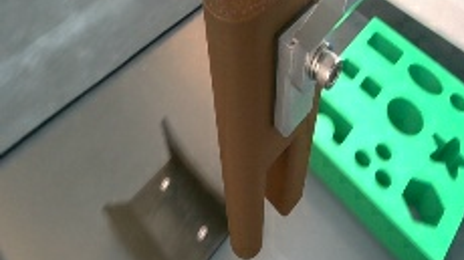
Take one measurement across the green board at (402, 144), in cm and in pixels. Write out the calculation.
Real span ≈ 23.5 cm
Edges: (352, 209), (455, 77)
Apparent span = √((455 - 352)² + (209 - 77)²) = 167 px
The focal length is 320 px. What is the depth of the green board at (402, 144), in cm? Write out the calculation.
Depth = focal length · real span / apparent span = 320 · 23.5 / 167 = 45.0 cm
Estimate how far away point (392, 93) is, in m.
0.461
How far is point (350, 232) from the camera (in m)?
0.423
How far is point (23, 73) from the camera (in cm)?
45.2
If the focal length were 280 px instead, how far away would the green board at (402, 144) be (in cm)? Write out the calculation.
Depth = focal length · real span / apparent span = 280 · 23.5 / 167 = 39.4 cm
